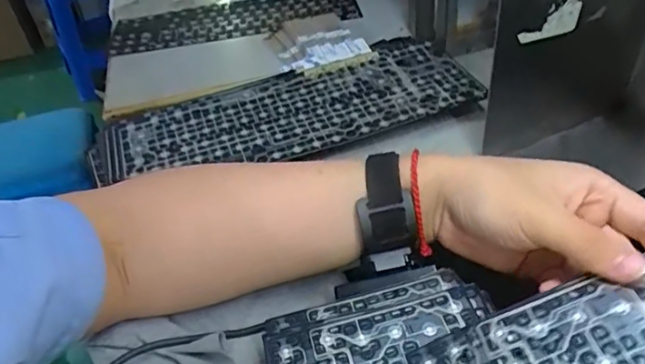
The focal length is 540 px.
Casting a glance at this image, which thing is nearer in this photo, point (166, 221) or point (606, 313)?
point (606, 313)

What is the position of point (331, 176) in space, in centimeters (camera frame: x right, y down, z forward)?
(0.6, -0.4, 34.2)

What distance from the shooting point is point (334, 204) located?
33.7cm

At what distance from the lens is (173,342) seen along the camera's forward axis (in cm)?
35.7

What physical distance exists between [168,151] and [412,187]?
25.9cm

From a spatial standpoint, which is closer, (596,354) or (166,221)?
(596,354)

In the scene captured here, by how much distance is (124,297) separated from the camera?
0.343 m

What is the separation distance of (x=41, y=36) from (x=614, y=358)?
7.784 ft

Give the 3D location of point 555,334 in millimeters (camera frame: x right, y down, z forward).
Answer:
(117, 76, 268)

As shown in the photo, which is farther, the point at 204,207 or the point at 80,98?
the point at 80,98

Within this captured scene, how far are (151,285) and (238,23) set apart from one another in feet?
1.631

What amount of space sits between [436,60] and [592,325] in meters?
0.366

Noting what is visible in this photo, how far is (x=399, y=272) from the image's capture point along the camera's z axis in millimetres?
345

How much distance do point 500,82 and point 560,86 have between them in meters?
0.080

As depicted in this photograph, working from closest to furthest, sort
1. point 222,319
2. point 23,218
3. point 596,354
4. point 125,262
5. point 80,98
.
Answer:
point 596,354 < point 23,218 < point 125,262 < point 222,319 < point 80,98

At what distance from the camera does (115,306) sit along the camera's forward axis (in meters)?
0.347

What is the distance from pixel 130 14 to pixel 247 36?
0.224 m

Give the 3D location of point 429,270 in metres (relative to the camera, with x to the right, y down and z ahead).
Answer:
(0.068, 0.056, 0.340)

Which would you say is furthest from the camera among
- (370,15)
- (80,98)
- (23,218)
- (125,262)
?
(80,98)

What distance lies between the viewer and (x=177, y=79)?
2.562ft

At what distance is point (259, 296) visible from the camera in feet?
1.238

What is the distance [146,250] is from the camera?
332 mm

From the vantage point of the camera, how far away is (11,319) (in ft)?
0.814
